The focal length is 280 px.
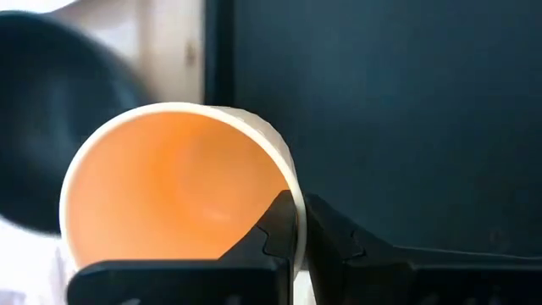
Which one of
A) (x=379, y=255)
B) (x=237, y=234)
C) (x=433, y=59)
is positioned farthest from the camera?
(x=433, y=59)

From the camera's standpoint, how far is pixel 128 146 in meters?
0.113

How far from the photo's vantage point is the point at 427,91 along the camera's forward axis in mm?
236

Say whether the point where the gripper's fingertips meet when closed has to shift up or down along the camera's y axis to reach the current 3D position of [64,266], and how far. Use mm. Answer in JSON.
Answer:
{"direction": "down", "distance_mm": 110}

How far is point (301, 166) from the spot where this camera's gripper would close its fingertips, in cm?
14.9

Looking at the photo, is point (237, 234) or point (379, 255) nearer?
point (379, 255)

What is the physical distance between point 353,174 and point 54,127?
28.2cm

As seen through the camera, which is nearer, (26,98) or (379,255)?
(379,255)

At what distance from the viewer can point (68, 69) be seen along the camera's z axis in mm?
234

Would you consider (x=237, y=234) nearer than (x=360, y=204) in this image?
Yes

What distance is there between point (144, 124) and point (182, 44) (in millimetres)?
171

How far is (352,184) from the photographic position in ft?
0.843

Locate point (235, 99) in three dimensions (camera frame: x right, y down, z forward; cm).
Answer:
(-3.4, -5.1, 24.9)

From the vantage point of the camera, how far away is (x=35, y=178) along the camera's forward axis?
0.251 m

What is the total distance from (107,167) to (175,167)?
42 mm

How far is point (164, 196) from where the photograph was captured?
0.147m

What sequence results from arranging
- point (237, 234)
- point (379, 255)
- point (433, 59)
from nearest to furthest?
point (379, 255), point (237, 234), point (433, 59)

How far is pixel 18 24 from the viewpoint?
0.686ft

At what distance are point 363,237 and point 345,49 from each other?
20.9 cm

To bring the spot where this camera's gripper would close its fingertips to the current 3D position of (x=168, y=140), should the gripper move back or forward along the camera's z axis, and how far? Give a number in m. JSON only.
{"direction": "forward", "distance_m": 0.027}

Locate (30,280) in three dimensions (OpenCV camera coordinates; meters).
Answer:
(-0.285, 0.146, 0.318)

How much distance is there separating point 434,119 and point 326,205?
200 mm

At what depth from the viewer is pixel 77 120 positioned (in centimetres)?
25.8

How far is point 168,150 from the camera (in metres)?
0.142

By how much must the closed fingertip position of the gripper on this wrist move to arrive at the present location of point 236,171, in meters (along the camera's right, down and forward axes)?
(-0.031, -0.010, 0.050)

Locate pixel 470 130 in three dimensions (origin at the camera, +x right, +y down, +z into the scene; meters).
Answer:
(0.175, -0.022, 0.242)

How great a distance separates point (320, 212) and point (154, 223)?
0.303ft
